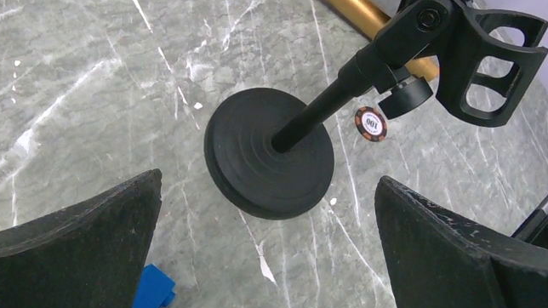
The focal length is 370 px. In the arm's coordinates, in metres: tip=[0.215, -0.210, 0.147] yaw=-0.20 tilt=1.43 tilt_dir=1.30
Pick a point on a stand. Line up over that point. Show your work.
Stand: at (266, 144)
Where the gripper would land: (184, 248)
Error right in the picture ≈ 0.048 m
Error up in the picture ≈ 0.083 m
Picture right, in the arm's axes = (cos(yaw), sin(yaw)) = (cos(-0.20), sin(-0.20)) = (0.980, -0.199)
Picture up, in the arm's axes = (-sin(yaw), cos(yaw)) = (0.199, 0.980)
Move = error right · picture right + error up · picture up = 0.048 · (0.980, -0.199) + 0.083 · (0.199, 0.980) = (0.064, 0.072) m
Goal = tip + move = (0.215, -0.210) + (0.064, 0.072) = (0.279, -0.138) m
Length of the move = √(0.064² + 0.072²) = 0.096 m
Already lined up (within 0.02 m)? 0.096 ≥ 0.02, so no
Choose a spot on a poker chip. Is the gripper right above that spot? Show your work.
Poker chip: at (369, 120)
Where the gripper would land: (184, 248)
Error right in the picture ≈ 0.169 m
Error up in the picture ≈ 0.149 m
Picture right, in the arm's axes = (cos(yaw), sin(yaw)) = (cos(-0.20), sin(-0.20)) = (0.980, -0.199)
Picture up, in the arm's axes = (-sin(yaw), cos(yaw)) = (0.199, 0.980)
Move = error right · picture right + error up · picture up = 0.169 · (0.980, -0.199) + 0.149 · (0.199, 0.980) = (0.195, 0.112) m
Goal = tip + move = (0.215, -0.210) + (0.195, 0.112) = (0.410, -0.098) m
Length of the move = √(0.195² + 0.112²) = 0.225 m
Lined up (within 0.02 m)? 0.225 ≥ 0.02, so no
